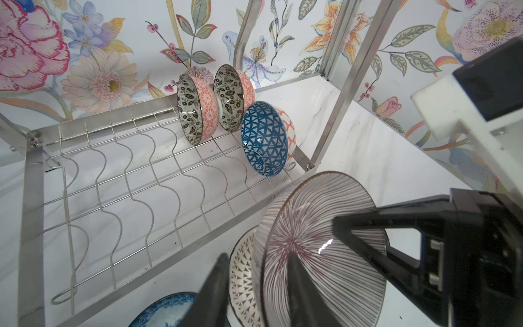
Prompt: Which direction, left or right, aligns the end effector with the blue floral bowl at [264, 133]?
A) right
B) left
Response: A

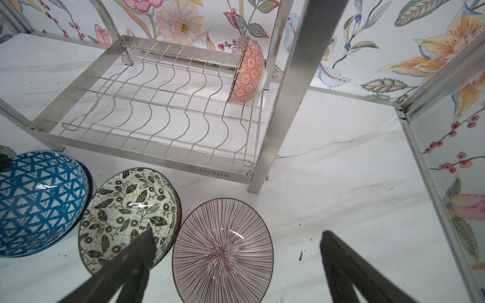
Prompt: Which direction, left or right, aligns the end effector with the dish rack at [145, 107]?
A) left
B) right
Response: A

